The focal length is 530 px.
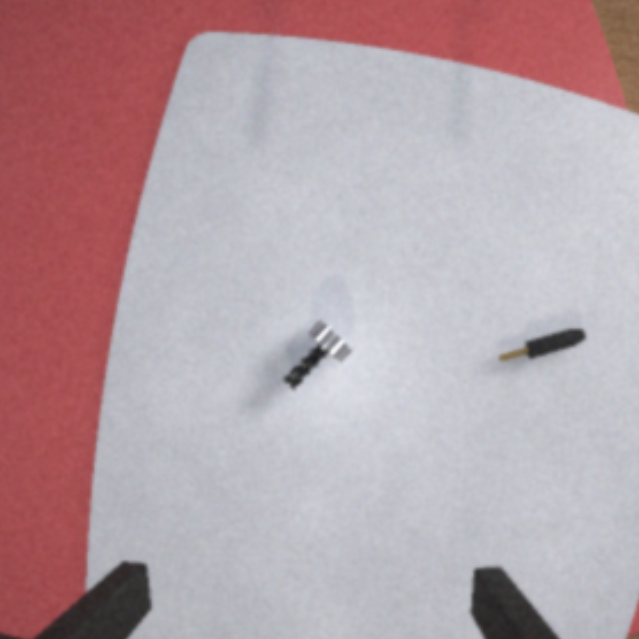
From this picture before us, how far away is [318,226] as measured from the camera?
0.971 feet

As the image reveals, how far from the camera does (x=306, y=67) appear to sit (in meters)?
0.31

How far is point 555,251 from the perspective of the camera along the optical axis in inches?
11.35

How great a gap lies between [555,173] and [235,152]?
19.2 cm

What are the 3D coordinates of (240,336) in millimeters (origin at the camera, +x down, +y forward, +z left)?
(9, 291, 44)

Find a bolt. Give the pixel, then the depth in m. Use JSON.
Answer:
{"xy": [325, 345], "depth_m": 0.265}

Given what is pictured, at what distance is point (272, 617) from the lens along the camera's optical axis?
0.897ft

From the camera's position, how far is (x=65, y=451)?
0.957ft

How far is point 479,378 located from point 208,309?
15.6cm

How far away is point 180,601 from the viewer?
0.908 ft

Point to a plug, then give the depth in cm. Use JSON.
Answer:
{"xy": [548, 343], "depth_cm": 27.2}

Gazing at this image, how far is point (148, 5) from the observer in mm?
322

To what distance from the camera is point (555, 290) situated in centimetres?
28.6

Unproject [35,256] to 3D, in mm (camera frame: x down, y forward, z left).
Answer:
(-44, 306, 181)
